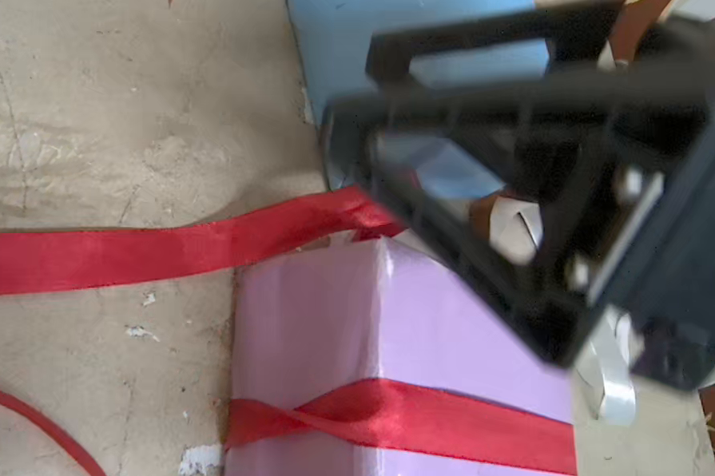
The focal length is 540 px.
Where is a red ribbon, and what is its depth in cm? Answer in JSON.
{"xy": [409, 425], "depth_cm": 16.6}
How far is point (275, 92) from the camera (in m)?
0.276
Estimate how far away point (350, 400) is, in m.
0.167
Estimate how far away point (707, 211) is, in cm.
10.5
